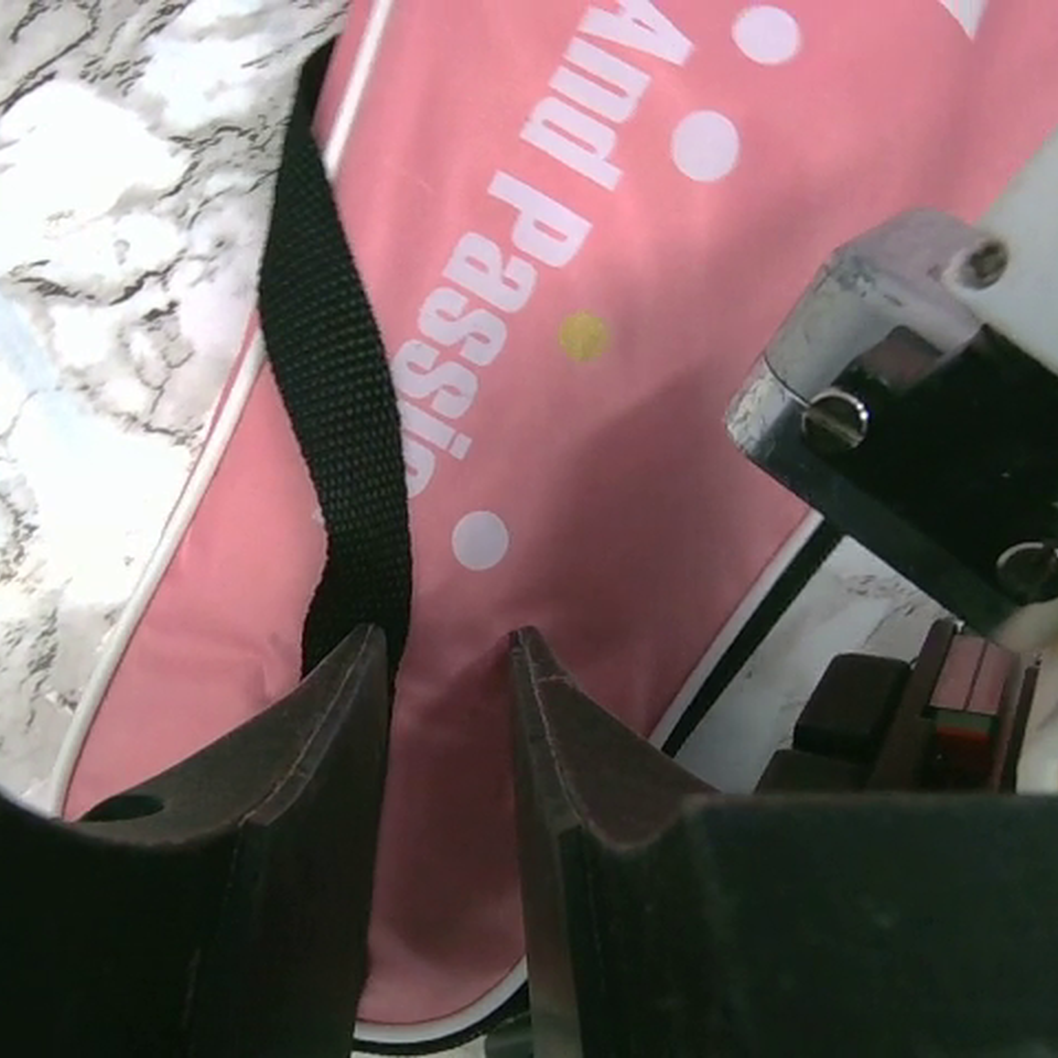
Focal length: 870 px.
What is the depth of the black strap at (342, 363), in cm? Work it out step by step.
Actual span ≈ 2.2 cm
Edge pixels: (273, 372), (385, 358)
Apparent span = √((385 − 273)² + (372 − 358)²) = 113 px
Depth = focal length × actual span ÷ apparent span = 870 × 2.2 ÷ 113 = 16.9 cm
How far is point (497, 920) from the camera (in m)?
0.171
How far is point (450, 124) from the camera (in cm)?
16.2
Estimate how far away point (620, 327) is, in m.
0.166
